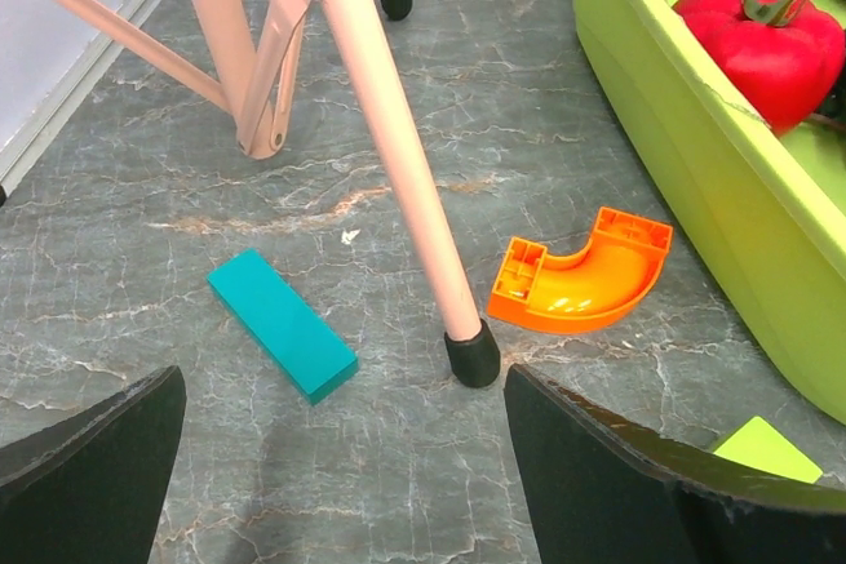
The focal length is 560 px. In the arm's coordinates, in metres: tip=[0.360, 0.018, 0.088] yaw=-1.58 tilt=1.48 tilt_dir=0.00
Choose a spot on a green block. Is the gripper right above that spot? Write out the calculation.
Green block: at (756, 445)
Going straight down, the gripper lands at: (356, 471)
Gap right in the image ≈ 0.135 m
Gap up in the image ≈ -0.002 m
Image right, in the arm's axes = (cos(yaw), sin(yaw)) = (cos(-1.58), sin(-1.58)) = (-0.009, -1.000)
Image up, in the arm's axes = (-sin(yaw), cos(yaw)) = (1.000, -0.009)
Move = gap right × image right + gap up × image up = 0.135 × (-0.009, -1.000) + (-0.002) × (1.000, -0.009) = (-0.003, -0.135) m
Target = tip + move = (0.360, 0.018) + (-0.003, -0.135) = (0.357, -0.117) m
Distance to move = √((-0.003)² + (-0.135)²) = 0.135 m
Lined up (within 0.02 m)? 0.135 ≥ 0.02, so no
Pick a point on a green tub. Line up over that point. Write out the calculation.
Green tub: at (779, 203)
Going straight down, the gripper lands at: (356, 471)
Gap right in the image ≈ 0.143 m
Gap up in the image ≈ 0.064 m
Image right, in the arm's axes = (cos(yaw), sin(yaw)) = (cos(-1.58), sin(-1.58)) = (-0.009, -1.000)
Image up, in the arm's axes = (-sin(yaw), cos(yaw)) = (1.000, -0.009)
Move = gap right × image right + gap up × image up = 0.143 × (-0.009, -1.000) + 0.064 × (1.000, -0.009) = (0.063, -0.144) m
Target = tip + move = (0.360, 0.018) + (0.063, -0.144) = (0.423, -0.126) m
Distance to move = √(0.063² + (-0.144)²) = 0.157 m
Lined up before moving (within 0.02 m)? 0.157 ≥ 0.02, so no
